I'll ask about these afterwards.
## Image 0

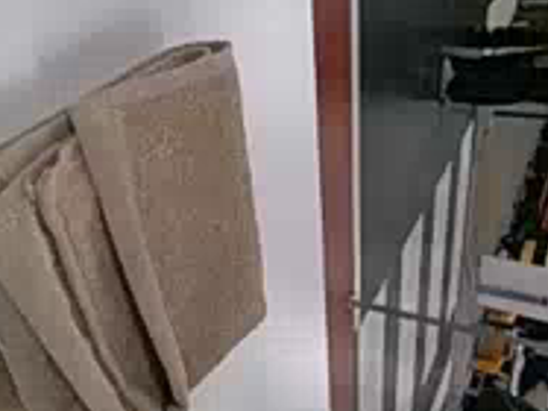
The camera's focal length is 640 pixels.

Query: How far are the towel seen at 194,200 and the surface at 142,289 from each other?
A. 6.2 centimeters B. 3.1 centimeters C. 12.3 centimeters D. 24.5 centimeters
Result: A. 6.2 centimeters
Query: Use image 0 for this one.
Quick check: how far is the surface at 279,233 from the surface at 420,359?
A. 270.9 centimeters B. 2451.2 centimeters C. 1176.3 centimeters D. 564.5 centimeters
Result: D. 564.5 centimeters
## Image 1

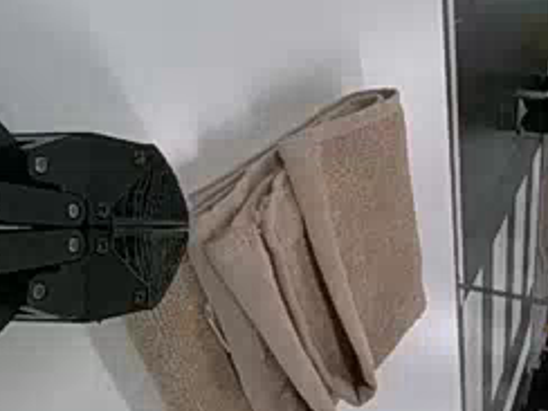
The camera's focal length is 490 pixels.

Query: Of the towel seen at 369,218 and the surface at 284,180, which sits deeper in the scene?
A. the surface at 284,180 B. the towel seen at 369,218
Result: B. the towel seen at 369,218
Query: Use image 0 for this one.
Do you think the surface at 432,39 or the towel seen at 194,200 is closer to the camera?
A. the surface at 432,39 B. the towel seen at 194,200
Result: B. the towel seen at 194,200
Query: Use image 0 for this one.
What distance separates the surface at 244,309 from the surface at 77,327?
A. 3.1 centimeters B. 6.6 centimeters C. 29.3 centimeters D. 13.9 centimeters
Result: D. 13.9 centimeters
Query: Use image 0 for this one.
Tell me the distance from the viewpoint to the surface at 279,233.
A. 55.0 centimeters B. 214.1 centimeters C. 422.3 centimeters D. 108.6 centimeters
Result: A. 55.0 centimeters
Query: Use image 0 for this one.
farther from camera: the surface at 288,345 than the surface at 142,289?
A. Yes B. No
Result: A. Yes
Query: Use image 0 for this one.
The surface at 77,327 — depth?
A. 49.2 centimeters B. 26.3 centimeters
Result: B. 26.3 centimeters
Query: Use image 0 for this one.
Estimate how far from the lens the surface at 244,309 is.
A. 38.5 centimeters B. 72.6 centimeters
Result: A. 38.5 centimeters
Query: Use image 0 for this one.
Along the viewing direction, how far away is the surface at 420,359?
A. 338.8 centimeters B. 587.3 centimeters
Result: B. 587.3 centimeters
